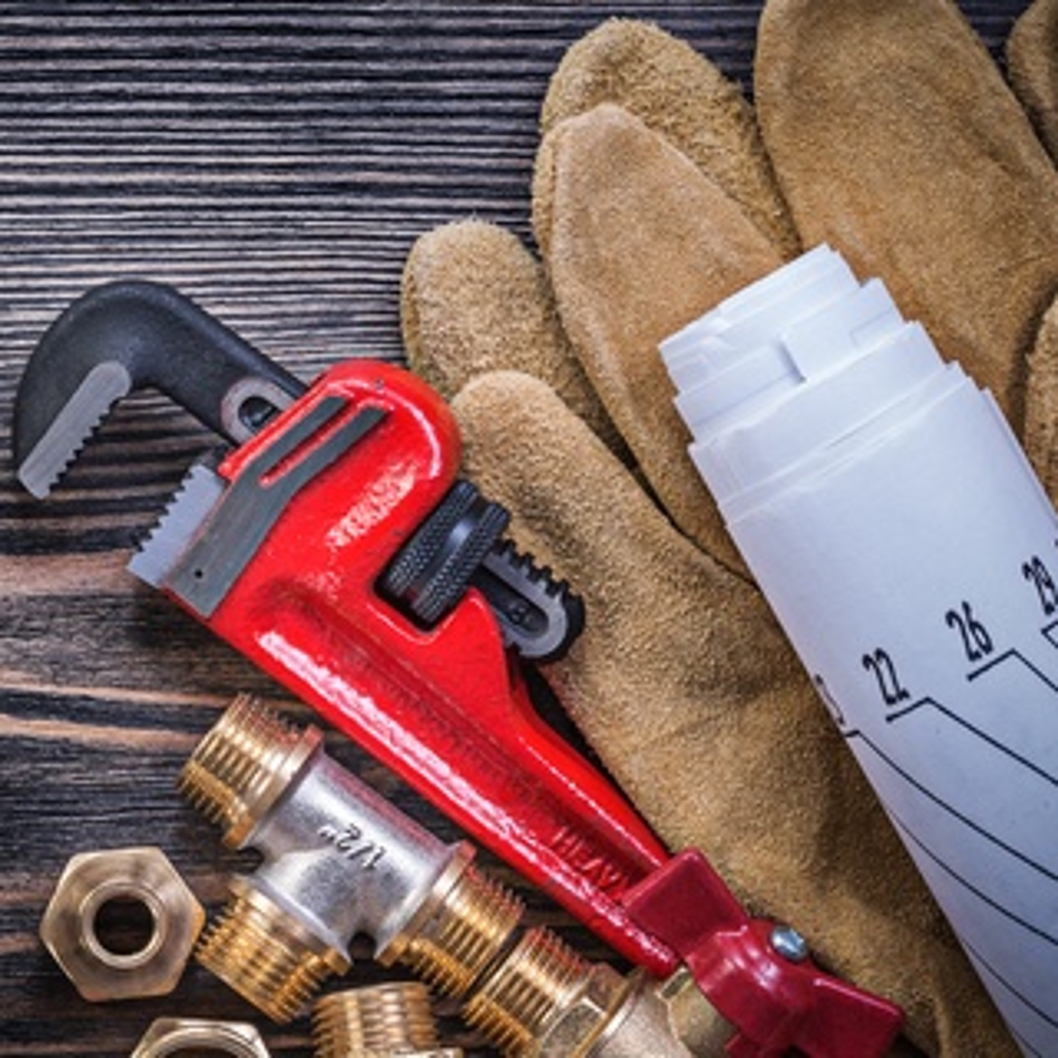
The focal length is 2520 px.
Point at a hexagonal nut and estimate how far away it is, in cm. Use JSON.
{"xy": [107, 887], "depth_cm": 43.6}
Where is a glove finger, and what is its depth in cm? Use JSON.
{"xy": [643, 285], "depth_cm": 43.3}
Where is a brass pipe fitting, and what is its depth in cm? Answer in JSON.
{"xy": [332, 871], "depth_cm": 43.0}
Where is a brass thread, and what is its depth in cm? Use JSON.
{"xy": [266, 953], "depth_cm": 42.6}
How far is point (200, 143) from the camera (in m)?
0.455
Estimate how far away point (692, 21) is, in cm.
45.9
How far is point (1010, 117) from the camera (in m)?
0.431
